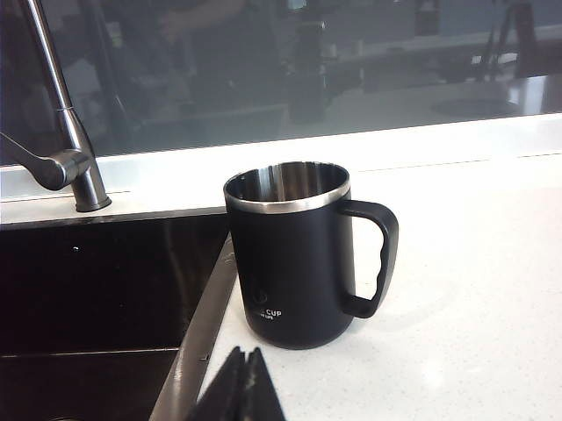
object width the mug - 10 centimetres
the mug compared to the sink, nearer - the mug
